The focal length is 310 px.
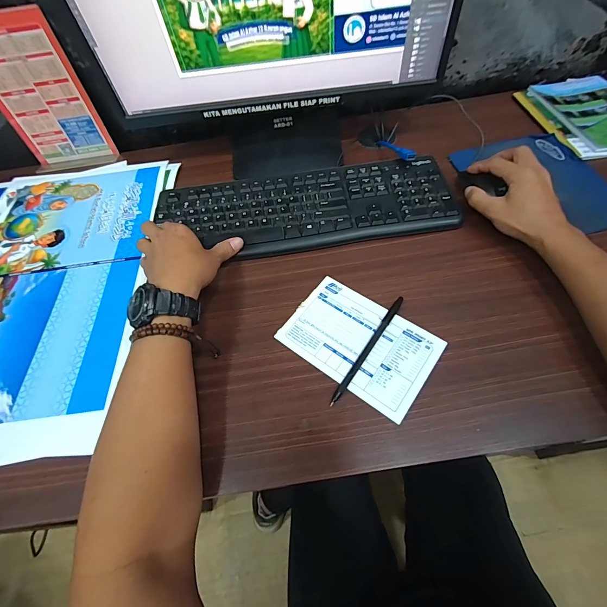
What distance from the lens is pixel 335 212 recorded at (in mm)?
440

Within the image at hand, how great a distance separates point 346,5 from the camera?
39.6cm

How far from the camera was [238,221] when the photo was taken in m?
0.447

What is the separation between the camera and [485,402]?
12.30 inches

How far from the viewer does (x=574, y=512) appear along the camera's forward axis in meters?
0.869

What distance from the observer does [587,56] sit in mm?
601

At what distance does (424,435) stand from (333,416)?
0.089m

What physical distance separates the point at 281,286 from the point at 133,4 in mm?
394

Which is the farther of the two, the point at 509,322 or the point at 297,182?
the point at 297,182

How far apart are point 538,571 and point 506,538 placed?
0.524 m

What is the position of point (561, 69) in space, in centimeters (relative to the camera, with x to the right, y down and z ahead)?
(50.9, -46.2, 61.2)

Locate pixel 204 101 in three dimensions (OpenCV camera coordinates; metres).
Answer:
(-0.151, -0.307, 0.472)

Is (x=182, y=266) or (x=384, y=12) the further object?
(x=384, y=12)

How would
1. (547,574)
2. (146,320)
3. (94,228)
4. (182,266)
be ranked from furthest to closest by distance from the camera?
(547,574), (94,228), (182,266), (146,320)

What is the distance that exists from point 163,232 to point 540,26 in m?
0.732

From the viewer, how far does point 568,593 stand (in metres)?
0.793

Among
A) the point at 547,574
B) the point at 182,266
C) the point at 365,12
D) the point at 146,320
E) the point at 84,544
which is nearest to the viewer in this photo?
the point at 84,544

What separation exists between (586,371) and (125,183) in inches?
27.38

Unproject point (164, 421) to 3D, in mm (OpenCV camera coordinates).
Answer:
(-117, 99, 261)

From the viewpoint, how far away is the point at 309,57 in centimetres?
44.0

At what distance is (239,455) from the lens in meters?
0.299

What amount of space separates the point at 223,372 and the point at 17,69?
0.599m

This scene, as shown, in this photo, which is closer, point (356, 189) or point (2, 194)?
point (356, 189)
